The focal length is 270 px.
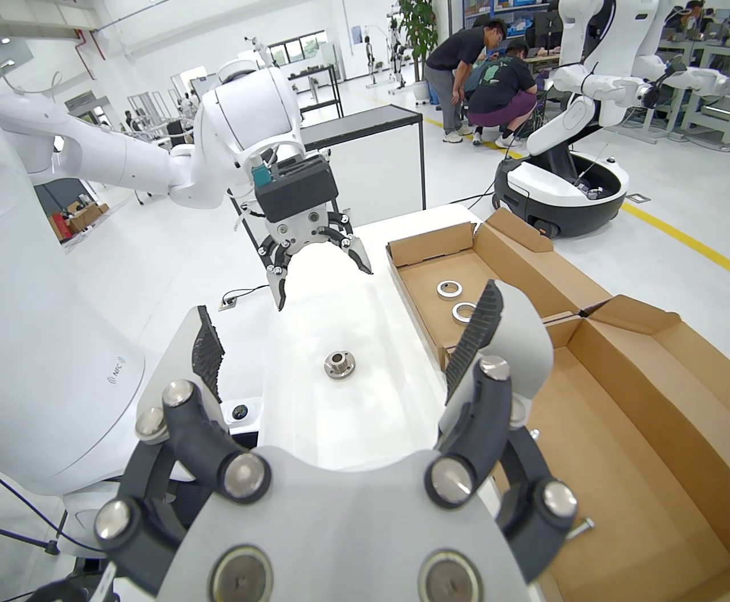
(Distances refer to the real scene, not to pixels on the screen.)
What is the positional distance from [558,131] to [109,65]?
753.3 cm

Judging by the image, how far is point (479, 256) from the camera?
0.640m

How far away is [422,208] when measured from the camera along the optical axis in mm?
1148

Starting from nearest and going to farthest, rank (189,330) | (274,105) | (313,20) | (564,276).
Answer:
(189,330), (274,105), (564,276), (313,20)

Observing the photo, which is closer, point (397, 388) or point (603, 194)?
point (397, 388)

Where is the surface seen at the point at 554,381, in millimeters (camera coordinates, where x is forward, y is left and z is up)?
(393, -304, -139)

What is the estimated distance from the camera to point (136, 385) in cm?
36.6

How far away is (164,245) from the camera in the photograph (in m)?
2.748

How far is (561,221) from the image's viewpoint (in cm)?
154.2

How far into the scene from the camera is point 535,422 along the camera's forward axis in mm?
357

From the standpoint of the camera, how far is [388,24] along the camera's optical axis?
196.11 inches

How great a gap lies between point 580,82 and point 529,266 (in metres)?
1.237

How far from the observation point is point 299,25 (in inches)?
198.28

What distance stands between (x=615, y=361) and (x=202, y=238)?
3.025 m

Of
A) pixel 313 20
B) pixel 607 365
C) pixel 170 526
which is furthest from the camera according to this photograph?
pixel 313 20

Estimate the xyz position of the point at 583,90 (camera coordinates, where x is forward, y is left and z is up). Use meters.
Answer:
(1.096, -1.022, 0.865)

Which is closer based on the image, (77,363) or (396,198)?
(77,363)

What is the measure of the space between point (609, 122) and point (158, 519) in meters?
1.981

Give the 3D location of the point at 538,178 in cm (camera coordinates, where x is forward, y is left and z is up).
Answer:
(158.9, -112.8, 66.4)

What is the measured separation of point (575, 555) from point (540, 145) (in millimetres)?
2010

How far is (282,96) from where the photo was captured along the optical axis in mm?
311

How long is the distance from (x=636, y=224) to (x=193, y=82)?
6.648 m

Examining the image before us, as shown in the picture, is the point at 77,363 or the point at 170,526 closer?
the point at 170,526
